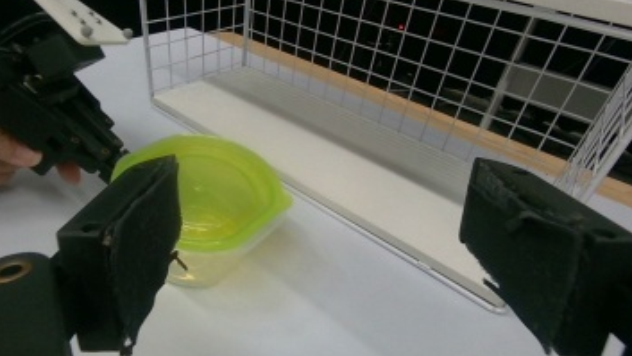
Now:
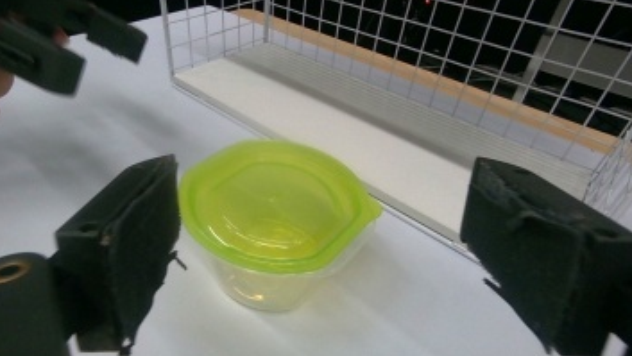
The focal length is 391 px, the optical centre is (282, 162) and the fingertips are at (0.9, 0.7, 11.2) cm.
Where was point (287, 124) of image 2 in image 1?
[262, 146]
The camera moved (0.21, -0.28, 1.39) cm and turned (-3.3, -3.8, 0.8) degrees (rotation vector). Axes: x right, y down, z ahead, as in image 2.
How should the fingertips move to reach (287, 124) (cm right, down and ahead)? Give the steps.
Match in image 1: (262, 146)
Lens distortion: small
With the camera's turn undone = (262, 146) rotated by (3.3, 3.8, -0.8) degrees = (288, 123)
Shift in x = 288 - 287 = 1 px, too small to triangulate
Depth by eye ~ 37.0 cm
Right of the camera = (x - centre x) * depth / focal length = (287 - 282) * 37.0 / 391 = 0.5 cm
Down from the camera = (y - centre y) * depth / focal length = (124 - 162) * 37.0 / 391 = -3.6 cm
Offset = (right, down, depth) - fingertips = (0.5, -3.6, 37.0) - (0.9, 0.7, 11.2) = (-0.4, -4.3, 25.8) cm
Would closing now pinch that exact spot? no
